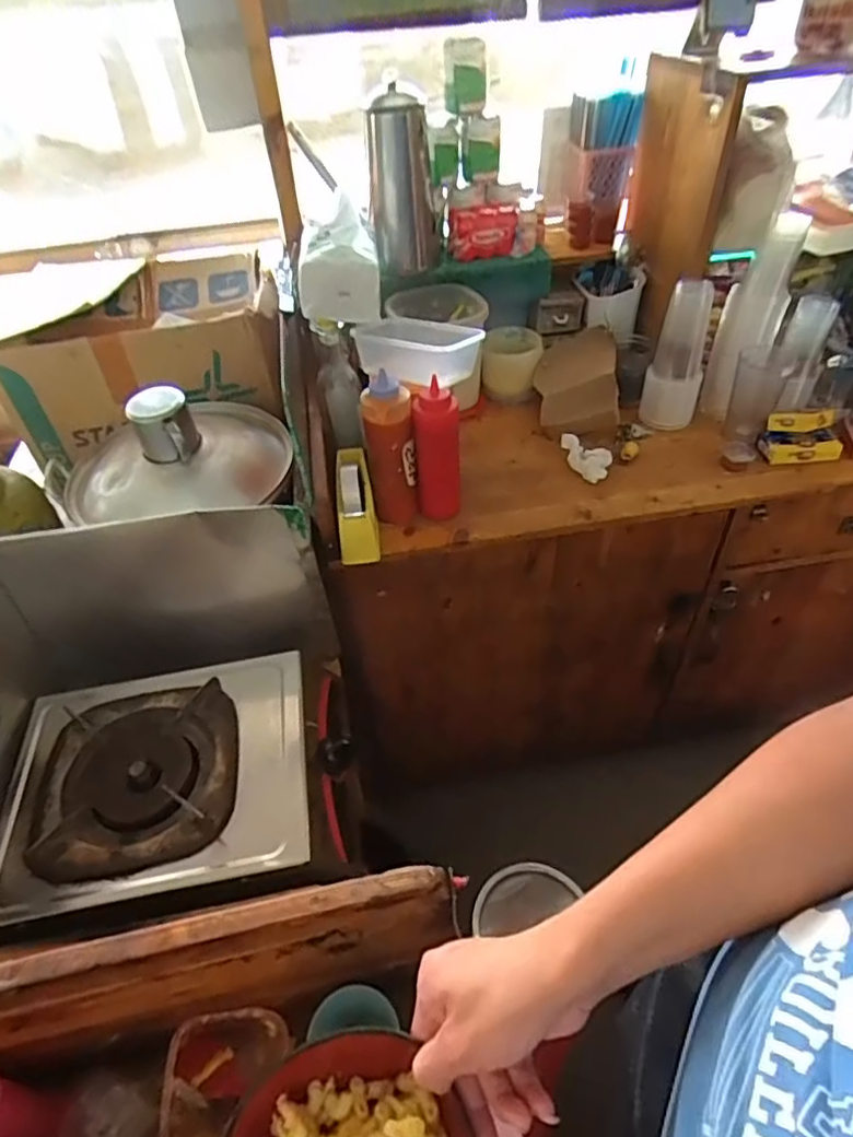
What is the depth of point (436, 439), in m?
0.922
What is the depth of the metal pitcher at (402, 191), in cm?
110.0
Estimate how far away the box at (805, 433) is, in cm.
104.0
